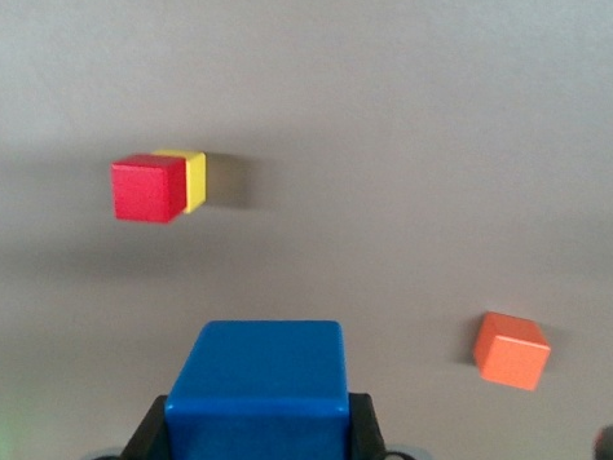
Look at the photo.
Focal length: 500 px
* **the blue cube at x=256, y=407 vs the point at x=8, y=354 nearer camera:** blue cube at x=256, y=407
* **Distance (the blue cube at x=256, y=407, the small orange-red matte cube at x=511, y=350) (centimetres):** 40
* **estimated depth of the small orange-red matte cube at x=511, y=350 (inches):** 18
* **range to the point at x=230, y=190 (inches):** 20
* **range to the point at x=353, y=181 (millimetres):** 484
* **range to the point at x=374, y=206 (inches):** 19
